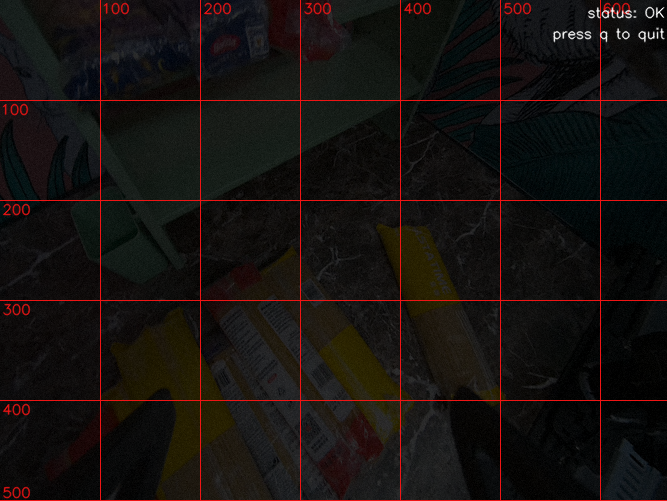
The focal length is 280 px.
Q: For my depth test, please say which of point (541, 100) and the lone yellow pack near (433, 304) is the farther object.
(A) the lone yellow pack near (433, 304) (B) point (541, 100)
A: B
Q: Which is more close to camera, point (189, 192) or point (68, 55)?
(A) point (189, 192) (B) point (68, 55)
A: B
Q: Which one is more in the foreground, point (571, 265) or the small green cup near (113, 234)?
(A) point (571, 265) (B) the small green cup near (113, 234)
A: B
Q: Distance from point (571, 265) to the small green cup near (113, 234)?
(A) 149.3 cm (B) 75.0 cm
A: B
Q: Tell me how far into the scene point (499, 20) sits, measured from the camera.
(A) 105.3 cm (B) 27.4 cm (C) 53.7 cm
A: C
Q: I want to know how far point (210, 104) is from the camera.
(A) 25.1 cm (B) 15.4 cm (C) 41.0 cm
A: C
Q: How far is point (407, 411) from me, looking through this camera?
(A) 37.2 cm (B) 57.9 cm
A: A
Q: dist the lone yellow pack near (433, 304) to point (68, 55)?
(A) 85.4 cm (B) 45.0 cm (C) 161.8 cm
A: B
